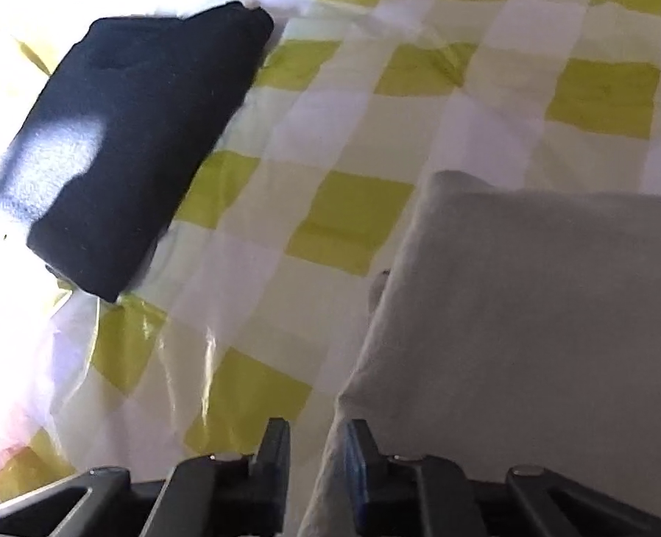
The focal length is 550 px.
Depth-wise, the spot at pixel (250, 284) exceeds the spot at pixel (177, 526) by 9.1 in.
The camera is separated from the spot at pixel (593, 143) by 9.5 in.
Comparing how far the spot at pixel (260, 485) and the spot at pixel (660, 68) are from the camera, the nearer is the spot at pixel (260, 485).
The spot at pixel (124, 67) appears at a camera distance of 15.9 in.
